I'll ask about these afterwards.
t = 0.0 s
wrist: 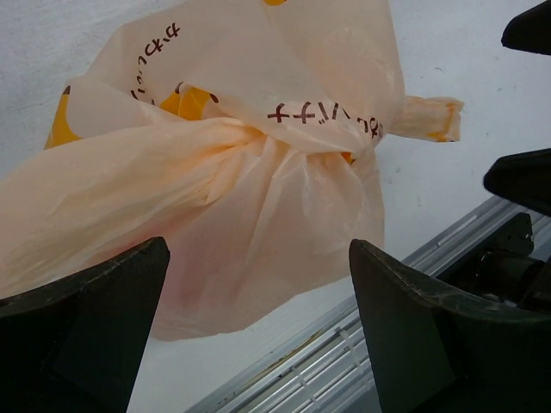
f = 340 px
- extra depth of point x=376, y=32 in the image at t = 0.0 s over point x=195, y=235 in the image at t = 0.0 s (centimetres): 3
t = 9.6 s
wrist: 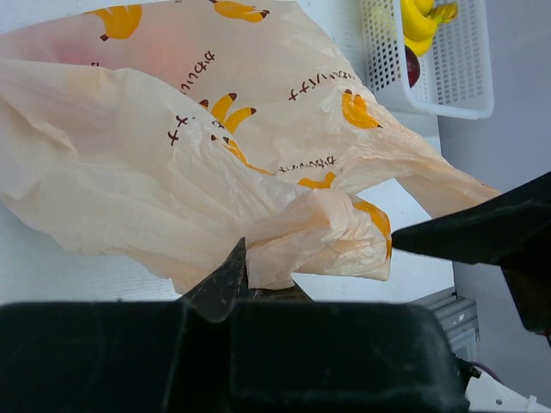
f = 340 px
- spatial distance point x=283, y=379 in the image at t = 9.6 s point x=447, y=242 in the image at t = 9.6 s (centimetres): 18
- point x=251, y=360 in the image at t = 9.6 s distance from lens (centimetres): 3
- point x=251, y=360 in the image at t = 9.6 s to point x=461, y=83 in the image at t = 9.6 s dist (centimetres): 78
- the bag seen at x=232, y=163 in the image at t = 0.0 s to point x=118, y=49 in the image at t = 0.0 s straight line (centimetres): 11
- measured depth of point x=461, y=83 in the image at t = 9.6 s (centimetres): 65
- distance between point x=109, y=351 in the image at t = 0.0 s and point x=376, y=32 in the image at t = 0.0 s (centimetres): 20
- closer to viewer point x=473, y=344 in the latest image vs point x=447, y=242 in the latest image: point x=447, y=242 in the latest image
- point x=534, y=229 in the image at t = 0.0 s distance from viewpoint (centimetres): 50
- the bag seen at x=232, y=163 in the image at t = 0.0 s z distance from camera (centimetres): 15
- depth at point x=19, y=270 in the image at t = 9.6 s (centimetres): 33
